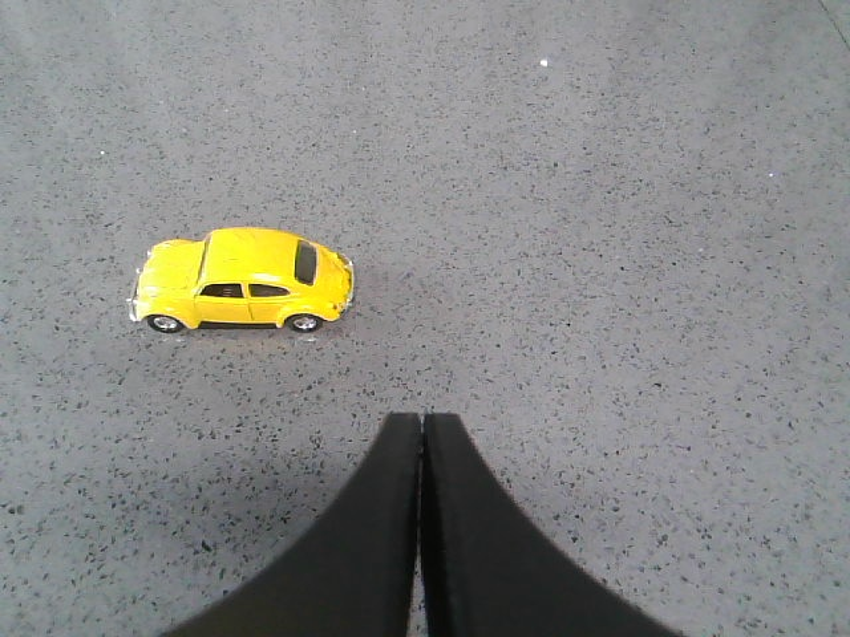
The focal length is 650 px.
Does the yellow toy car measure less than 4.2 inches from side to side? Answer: Yes
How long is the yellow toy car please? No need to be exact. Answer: About 4 inches, I think.
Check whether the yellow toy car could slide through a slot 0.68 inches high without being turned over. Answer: No
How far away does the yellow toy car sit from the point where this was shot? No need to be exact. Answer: Close to 12 inches.
